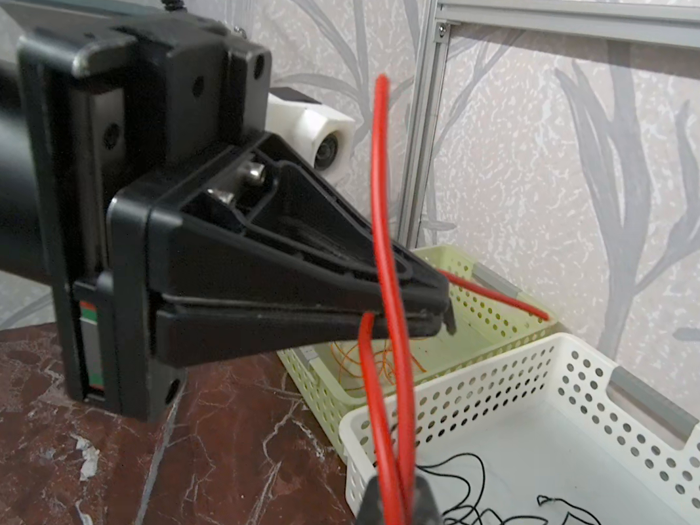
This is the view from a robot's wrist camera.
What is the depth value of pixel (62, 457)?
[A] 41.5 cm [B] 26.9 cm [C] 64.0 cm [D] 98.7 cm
A
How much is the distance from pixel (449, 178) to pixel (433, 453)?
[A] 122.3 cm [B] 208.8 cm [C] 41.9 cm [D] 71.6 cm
C
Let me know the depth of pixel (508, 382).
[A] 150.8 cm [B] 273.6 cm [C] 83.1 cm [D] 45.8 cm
D
